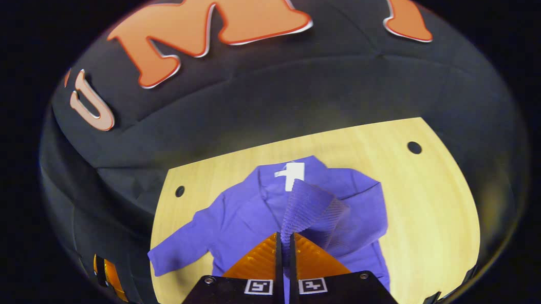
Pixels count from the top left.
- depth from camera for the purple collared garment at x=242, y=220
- It's roughly 377mm from the lens.
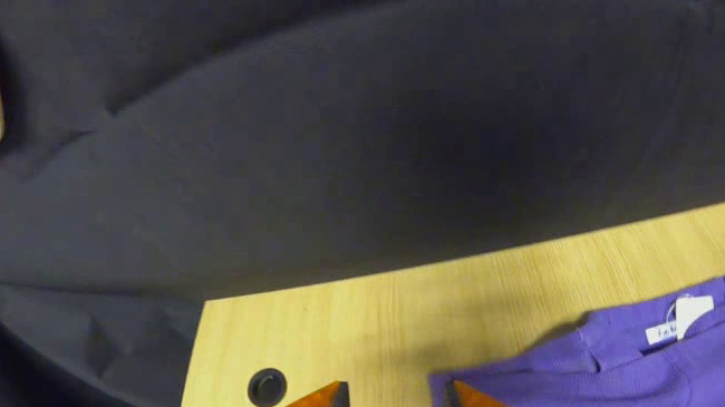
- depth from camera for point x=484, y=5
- It's roughly 140mm from the lens.
